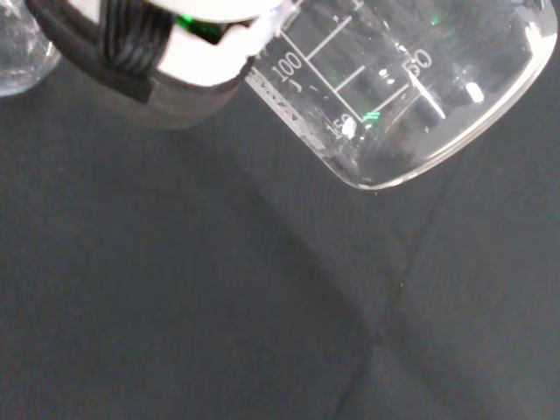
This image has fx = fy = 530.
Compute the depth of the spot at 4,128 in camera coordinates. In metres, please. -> About 0.21 m from the camera.
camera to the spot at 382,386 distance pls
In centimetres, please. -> 32 cm or so.
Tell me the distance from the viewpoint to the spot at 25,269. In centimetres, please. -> Depth: 21 cm.
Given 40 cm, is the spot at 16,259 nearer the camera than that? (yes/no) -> Yes.
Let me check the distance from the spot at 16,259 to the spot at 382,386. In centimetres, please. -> About 22 cm apart.
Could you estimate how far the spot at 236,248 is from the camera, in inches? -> 11 in.
